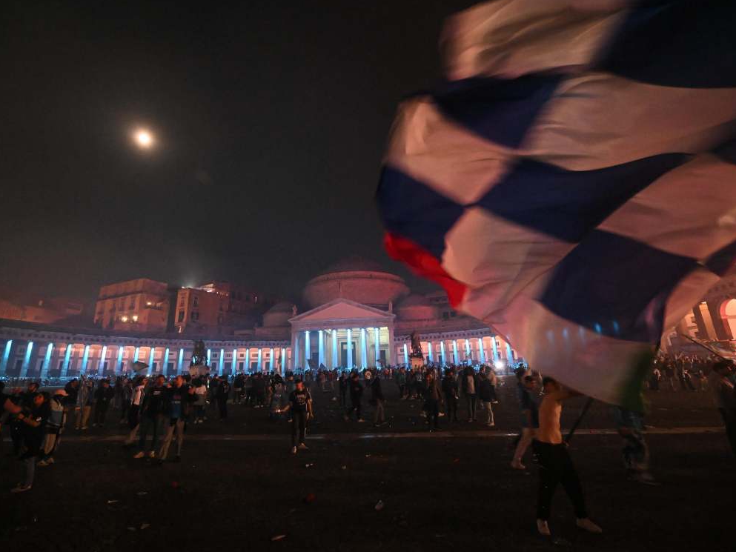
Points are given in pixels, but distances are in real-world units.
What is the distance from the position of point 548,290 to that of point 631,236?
92 cm

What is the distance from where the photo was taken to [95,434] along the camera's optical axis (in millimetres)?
13029

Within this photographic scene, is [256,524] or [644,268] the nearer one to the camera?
[644,268]

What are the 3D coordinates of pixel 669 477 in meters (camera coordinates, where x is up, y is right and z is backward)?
(-3.67, 5.49, -6.59)

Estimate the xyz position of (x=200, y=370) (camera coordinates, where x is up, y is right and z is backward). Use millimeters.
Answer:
(-7691, -13602, -28417)

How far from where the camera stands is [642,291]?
3586 mm

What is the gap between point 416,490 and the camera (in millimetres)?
6205

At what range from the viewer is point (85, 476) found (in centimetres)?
747

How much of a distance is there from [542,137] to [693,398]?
2286 centimetres

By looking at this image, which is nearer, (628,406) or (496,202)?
(628,406)

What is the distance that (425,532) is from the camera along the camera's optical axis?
4.55 metres

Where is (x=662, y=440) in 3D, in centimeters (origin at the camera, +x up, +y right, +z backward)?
(-444, 793, -978)

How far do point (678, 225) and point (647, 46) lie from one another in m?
1.66

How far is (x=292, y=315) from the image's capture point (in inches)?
3012

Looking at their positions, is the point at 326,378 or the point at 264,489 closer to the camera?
the point at 264,489

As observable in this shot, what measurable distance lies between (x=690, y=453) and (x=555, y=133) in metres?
9.07

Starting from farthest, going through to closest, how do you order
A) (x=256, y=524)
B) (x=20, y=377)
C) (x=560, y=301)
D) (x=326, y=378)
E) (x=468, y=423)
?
(x=20, y=377) → (x=326, y=378) → (x=468, y=423) → (x=256, y=524) → (x=560, y=301)

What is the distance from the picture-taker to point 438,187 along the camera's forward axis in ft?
13.2

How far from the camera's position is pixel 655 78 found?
3240mm

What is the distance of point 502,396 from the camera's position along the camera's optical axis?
24.2 meters

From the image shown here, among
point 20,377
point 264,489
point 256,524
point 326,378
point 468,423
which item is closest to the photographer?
point 256,524

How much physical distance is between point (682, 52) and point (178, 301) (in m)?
87.8

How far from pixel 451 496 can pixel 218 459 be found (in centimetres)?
625
